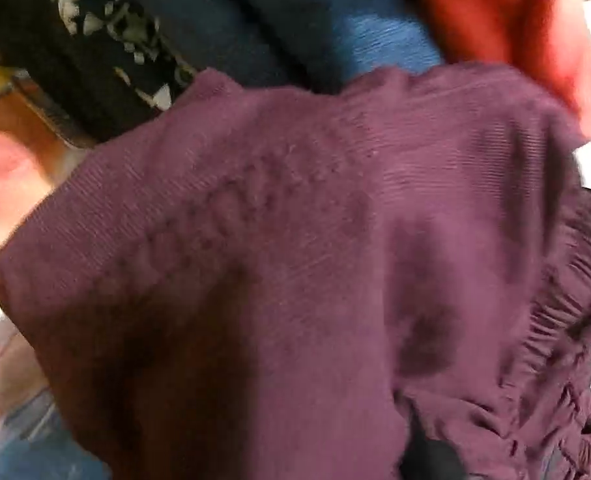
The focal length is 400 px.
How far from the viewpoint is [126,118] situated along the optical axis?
0.147 meters

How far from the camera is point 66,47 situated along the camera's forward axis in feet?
0.434

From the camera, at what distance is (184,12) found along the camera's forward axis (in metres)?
0.102

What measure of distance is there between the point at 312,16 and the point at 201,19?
0.112 ft

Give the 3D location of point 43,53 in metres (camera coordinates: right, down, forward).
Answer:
(-0.110, -0.088, 0.139)

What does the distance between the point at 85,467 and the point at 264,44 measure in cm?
13.4

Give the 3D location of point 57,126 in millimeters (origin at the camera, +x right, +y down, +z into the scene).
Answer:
(-110, -57, 159)

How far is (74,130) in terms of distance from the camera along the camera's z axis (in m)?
0.163

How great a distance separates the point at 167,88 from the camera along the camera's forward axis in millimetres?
133

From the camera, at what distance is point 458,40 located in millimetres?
101

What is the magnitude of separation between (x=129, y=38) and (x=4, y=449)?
0.462 feet

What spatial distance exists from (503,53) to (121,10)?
0.415 ft

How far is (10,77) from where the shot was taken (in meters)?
0.151

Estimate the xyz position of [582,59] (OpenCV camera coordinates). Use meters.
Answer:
(0.090, -0.064, 0.096)

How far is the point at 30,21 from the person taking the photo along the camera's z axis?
0.423 feet

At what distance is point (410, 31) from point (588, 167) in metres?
1.472

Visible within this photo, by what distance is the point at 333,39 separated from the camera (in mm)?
96
